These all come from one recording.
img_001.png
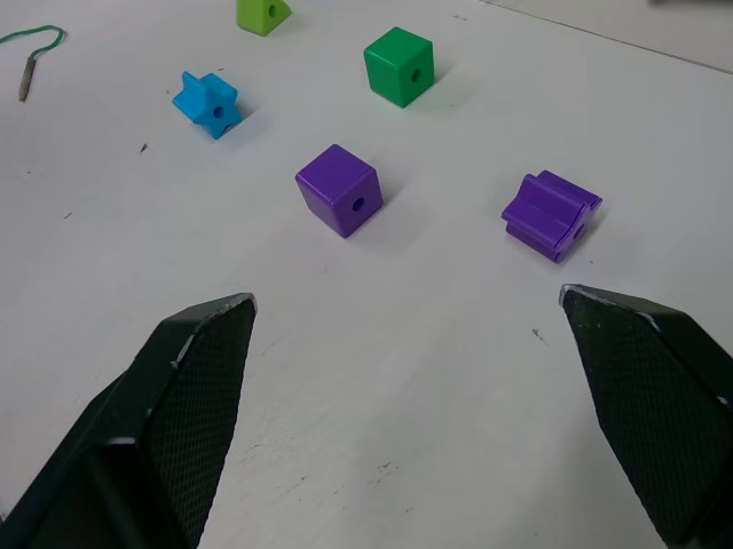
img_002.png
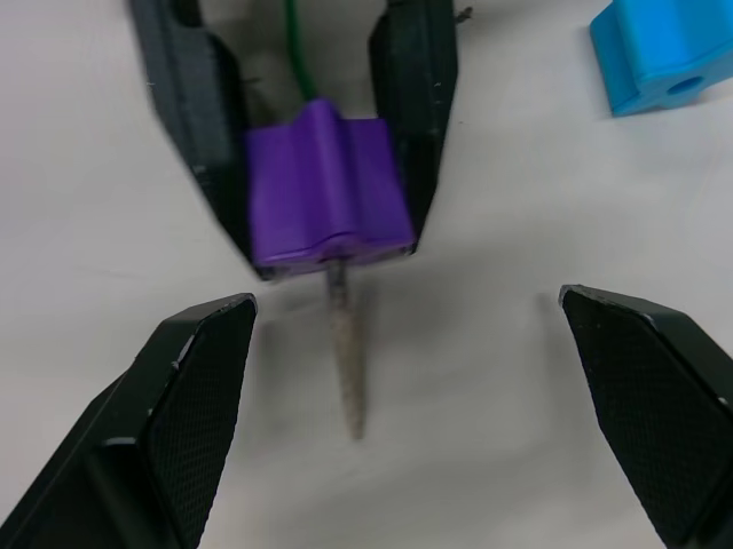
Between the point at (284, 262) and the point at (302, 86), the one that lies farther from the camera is the point at (302, 86).
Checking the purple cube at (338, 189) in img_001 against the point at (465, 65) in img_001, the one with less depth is the purple cube at (338, 189) in img_001.
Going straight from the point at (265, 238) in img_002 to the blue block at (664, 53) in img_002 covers 10 centimetres.
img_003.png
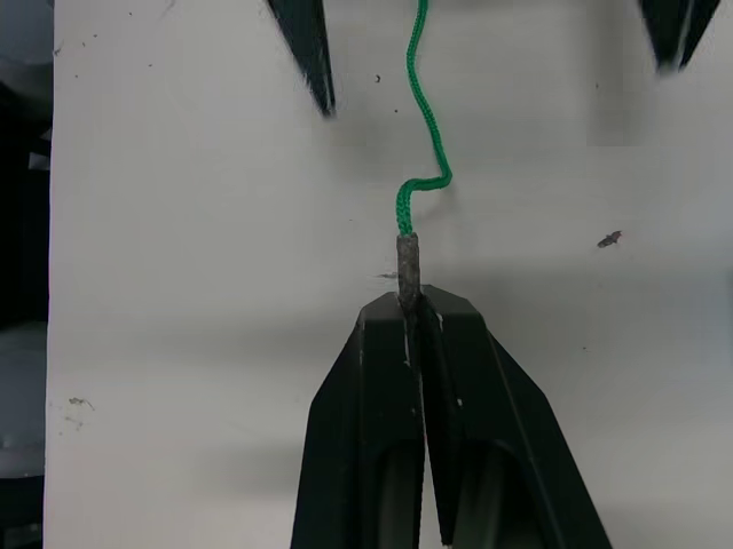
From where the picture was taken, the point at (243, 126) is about 14 centimetres away.
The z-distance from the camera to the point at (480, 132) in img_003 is 13 centimetres.
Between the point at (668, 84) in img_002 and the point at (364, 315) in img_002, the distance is 9 centimetres.
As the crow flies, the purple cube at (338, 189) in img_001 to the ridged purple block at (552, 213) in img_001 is 9 centimetres.
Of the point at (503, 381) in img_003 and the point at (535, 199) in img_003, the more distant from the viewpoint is the point at (535, 199) in img_003.
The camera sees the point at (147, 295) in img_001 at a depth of 22 centimetres.
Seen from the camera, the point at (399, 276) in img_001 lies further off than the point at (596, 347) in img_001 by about 11 centimetres.
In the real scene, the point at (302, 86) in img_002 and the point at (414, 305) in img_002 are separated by 6 centimetres, point to point.
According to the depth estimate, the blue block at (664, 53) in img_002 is 10 centimetres from the camera.
